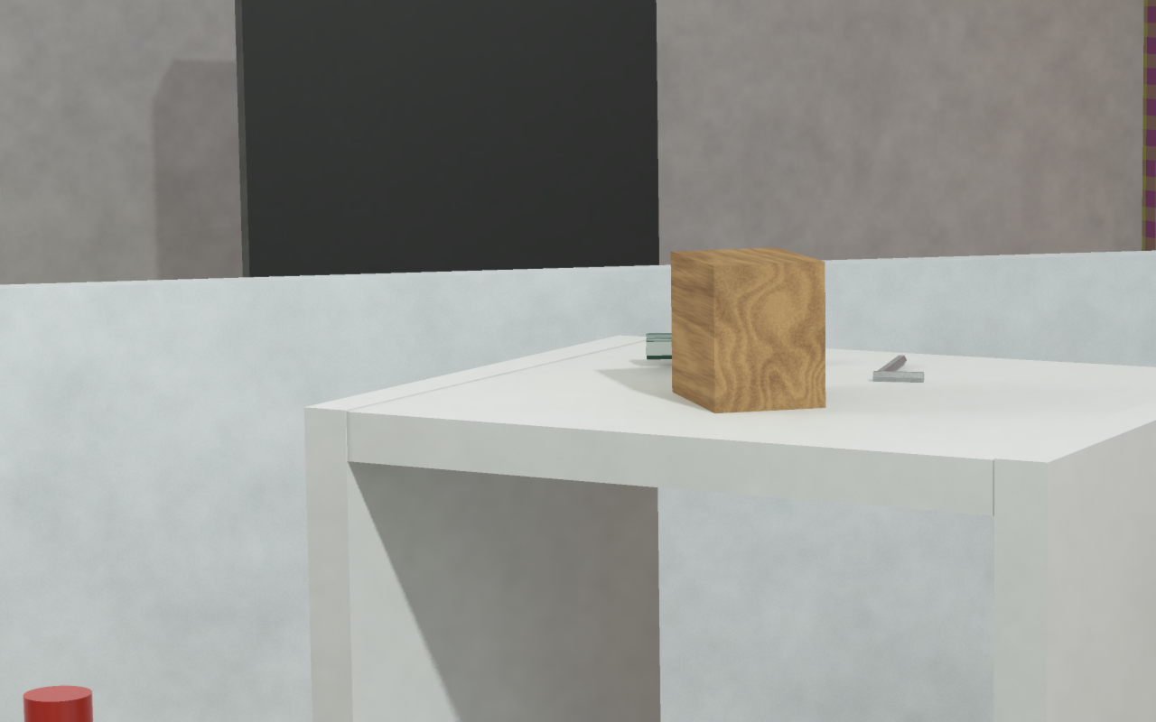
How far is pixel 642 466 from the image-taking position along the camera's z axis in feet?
3.256

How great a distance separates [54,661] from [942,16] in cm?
274.5

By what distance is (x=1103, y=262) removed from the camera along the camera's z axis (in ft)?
5.322

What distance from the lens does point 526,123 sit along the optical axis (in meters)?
3.048

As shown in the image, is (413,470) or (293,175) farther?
(293,175)

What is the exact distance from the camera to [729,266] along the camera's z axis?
3.366 feet

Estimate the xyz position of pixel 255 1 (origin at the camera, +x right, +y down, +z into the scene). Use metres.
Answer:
(-0.312, -0.348, 2.994)

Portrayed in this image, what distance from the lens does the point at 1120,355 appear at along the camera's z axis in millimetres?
1630

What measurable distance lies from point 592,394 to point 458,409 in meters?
0.055

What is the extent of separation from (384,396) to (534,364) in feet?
0.312

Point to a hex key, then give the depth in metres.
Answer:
(894, 375), 1.099 metres

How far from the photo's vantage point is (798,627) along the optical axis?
162.3 cm

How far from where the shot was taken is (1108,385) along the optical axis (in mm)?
1083

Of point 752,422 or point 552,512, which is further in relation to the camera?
point 552,512

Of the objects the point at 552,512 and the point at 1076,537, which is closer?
the point at 1076,537

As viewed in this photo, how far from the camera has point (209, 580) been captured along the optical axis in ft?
5.166

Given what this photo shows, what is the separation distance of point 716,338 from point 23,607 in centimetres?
64.0

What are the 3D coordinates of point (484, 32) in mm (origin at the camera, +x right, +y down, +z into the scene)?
(-91, -322, 3030)
